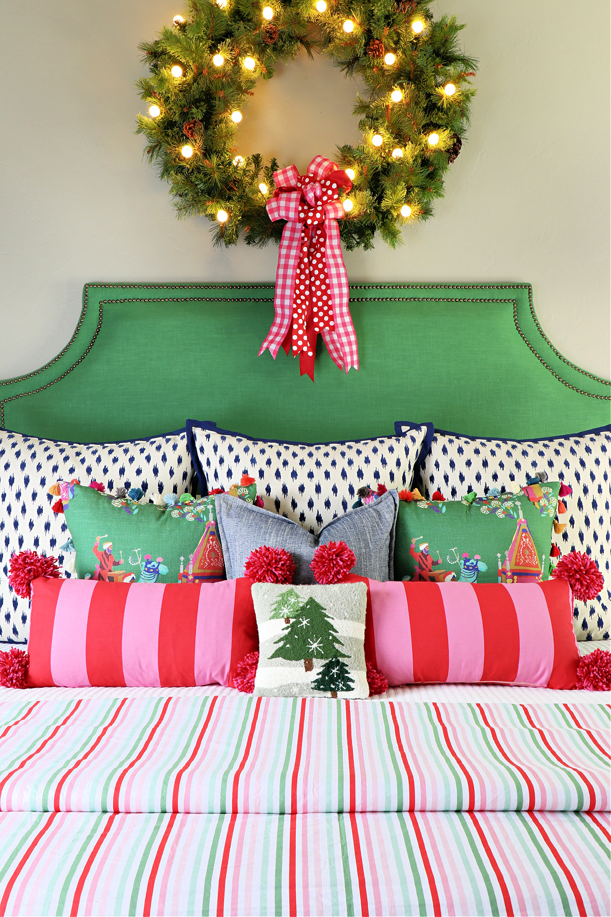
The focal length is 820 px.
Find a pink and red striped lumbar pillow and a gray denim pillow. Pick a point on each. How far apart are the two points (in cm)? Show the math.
Pink and red striped lumbar pillow: at (139, 632), depth ≈ 199.5 cm
Gray denim pillow: at (304, 544), depth ≈ 214.1 cm
Difference across the image ≈ 44.8 cm
Depth difference = 214.1 - 199.5 = 14.6 cm
Distance = sqrt(difference across the image^2 + depth difference^2) = sqrt(44.8^2 + 14.6^2) = 47.1 cm
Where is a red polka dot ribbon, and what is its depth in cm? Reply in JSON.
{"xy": [310, 268], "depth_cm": 261.4}
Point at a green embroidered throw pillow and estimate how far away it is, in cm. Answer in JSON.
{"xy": [145, 536], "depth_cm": 217.8}
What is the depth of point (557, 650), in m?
1.996
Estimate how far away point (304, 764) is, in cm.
156.6
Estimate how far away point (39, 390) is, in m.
2.693
